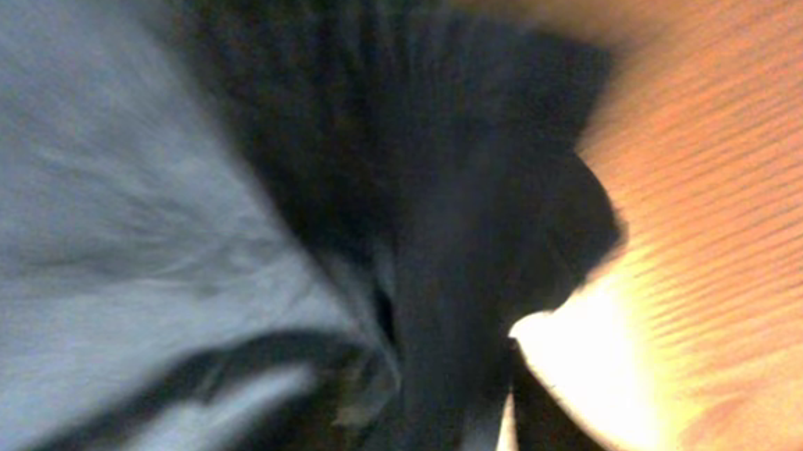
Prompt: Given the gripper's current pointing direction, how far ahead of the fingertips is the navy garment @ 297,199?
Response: 55 millimetres forward.

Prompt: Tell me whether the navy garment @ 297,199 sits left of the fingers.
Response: yes

